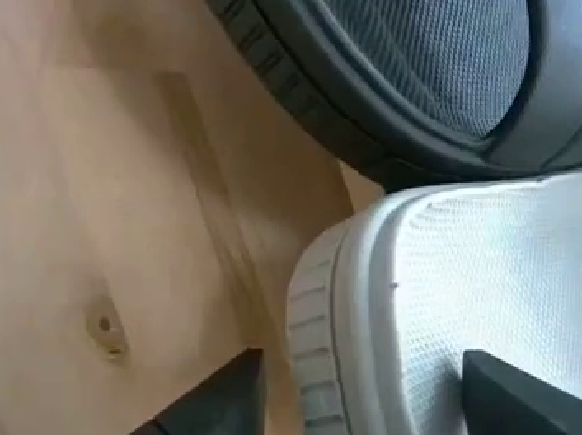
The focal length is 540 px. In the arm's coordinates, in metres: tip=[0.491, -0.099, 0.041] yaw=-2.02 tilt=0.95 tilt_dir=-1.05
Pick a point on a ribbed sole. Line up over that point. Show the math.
Ribbed sole: at (312, 341)
Going straight down, the gripper lands at: (376, 370)
Gap right in the picture ≈ -0.015 m
Gap up in the picture ≈ 0.003 m
Picture right, in the arm's axes = (cos(yaw), sin(yaw)) = (cos(-2.02), sin(-2.02)) = (-0.434, -0.901)
Picture up, in the arm's axes = (-sin(yaw), cos(yaw)) = (0.901, -0.434)
Move = gap right × picture right + gap up × picture up = -0.015 × (-0.434, -0.901) + 0.003 × (0.901, -0.434) = (0.009, 0.012) m
Goal = tip + move = (0.491, -0.099) + (0.009, 0.012) = (0.500, -0.087) m
Distance to move = √(0.009² + 0.012²) = 0.015 m
Already lined up (within 0.02 m)? 0.015 < 0.02, so yes
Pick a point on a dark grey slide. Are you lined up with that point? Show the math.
Dark grey slide: at (454, 84)
Going straight down, the gripper lands at: (376, 370)
Gap right in the picture ≈ 0.000 m
Gap up in the picture ≈ 0.055 m
Picture right, in the arm's axes = (cos(yaw), sin(yaw)) = (cos(-2.02), sin(-2.02)) = (-0.434, -0.901)
Picture up, in the arm's axes = (-sin(yaw), cos(yaw)) = (0.901, -0.434)
Move = gap right × picture right + gap up × picture up = 0.000 × (-0.434, -0.901) + 0.055 × (0.901, -0.434) = (0.050, -0.024) m
Goal = tip + move = (0.491, -0.099) + (0.050, -0.024) = (0.541, -0.123) m
Distance to move = √(0.050² + (-0.024)²) = 0.055 m
Lined up (within 0.02 m)? 0.055 ≥ 0.02, so no
